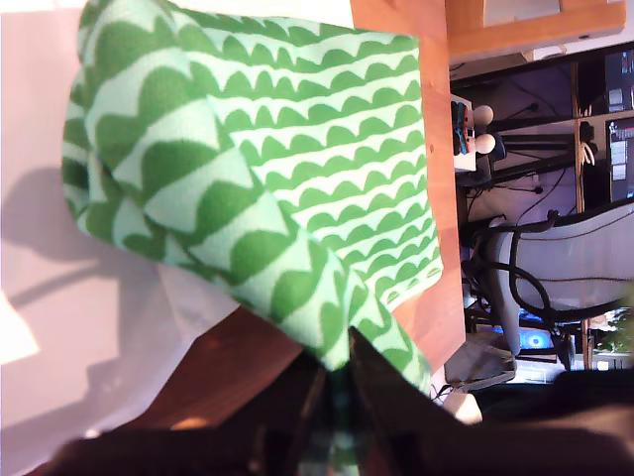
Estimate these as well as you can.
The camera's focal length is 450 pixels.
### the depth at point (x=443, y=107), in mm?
474 mm or so.

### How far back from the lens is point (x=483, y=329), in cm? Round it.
The depth is 302 cm.

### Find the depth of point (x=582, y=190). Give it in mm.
Roughly 2886 mm from the viewpoint.

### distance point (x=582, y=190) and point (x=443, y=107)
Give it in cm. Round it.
Estimated: 287 cm.

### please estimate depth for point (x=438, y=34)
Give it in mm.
I'd estimate 466 mm.

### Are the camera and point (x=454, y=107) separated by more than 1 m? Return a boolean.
True

